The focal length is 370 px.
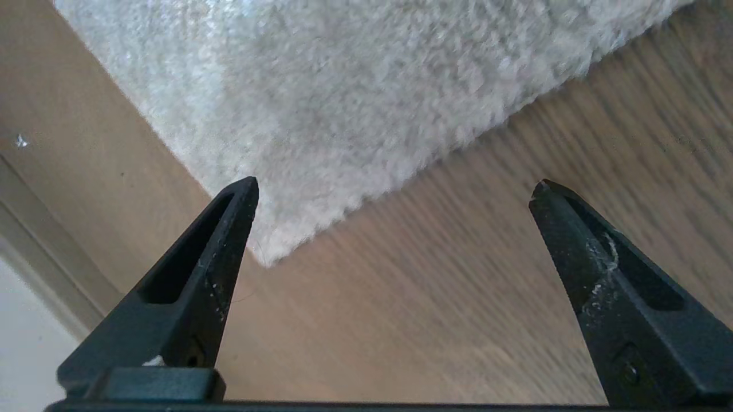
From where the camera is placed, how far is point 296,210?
0.626 ft

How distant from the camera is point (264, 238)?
0.720 ft
